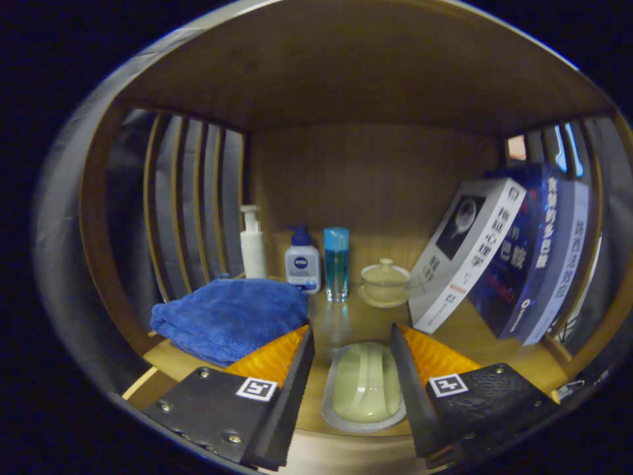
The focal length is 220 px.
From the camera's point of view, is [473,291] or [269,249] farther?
[269,249]

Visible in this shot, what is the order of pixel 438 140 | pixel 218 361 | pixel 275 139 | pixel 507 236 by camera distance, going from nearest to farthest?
1. pixel 218 361
2. pixel 507 236
3. pixel 438 140
4. pixel 275 139

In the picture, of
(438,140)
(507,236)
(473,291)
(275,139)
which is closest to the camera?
(507,236)

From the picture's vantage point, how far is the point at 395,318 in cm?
28.3

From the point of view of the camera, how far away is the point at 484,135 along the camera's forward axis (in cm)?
28.2

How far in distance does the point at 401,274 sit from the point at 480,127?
1.123 ft

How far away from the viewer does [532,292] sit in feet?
0.485

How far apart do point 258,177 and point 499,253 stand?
466 millimetres

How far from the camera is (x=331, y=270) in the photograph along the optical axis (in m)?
0.338

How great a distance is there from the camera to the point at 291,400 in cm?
6.7

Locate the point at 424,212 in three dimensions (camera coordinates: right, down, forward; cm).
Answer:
(19.7, -5.6, 36.1)

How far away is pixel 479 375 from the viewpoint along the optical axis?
0.050 metres

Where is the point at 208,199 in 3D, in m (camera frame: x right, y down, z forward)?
(-0.196, -0.078, 0.349)

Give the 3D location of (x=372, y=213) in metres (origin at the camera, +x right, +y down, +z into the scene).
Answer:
(0.102, -0.052, 0.389)

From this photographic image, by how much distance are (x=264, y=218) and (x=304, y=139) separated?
20.1 centimetres

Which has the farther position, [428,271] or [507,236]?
[428,271]

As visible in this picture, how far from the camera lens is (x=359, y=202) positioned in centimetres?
39.1

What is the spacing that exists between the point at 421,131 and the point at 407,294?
0.344 meters

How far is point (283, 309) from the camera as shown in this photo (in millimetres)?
242

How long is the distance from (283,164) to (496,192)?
37.4cm

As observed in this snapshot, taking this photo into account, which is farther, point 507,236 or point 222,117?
point 222,117

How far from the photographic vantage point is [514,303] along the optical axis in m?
0.166

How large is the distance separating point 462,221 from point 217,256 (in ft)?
1.328
